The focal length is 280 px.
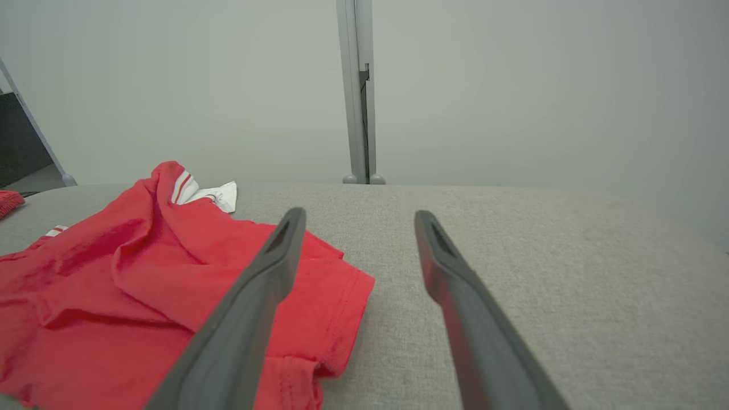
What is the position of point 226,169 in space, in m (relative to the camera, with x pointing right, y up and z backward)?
(-0.371, 0.088, -0.758)

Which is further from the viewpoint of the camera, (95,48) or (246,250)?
(95,48)

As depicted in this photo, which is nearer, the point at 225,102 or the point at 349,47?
the point at 349,47

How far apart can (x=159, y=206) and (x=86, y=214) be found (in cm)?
17.4

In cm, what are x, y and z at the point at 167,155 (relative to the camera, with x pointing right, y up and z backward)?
(-54.3, 13.0, -76.4)

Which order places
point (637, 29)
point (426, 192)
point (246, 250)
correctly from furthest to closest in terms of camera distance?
point (637, 29)
point (426, 192)
point (246, 250)

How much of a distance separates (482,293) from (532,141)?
64.0cm

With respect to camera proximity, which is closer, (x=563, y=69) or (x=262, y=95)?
(x=563, y=69)

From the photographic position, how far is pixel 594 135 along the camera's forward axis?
1.852 feet

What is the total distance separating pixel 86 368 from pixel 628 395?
34.0 centimetres

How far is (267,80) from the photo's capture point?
0.62m

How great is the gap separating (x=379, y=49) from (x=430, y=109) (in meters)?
0.16

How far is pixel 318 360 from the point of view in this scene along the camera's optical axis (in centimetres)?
13.3

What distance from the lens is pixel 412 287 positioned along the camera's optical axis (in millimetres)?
225

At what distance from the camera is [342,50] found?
567 mm

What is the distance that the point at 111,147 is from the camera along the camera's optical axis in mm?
783

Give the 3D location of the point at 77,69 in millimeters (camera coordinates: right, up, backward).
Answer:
(-732, 338, -673)

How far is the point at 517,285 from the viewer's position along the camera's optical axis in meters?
0.22

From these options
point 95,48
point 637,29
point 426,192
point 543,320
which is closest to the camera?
point 543,320

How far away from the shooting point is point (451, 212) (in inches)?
12.77

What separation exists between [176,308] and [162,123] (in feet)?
2.40

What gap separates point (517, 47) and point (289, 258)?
0.61 meters

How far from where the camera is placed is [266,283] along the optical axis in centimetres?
7.3
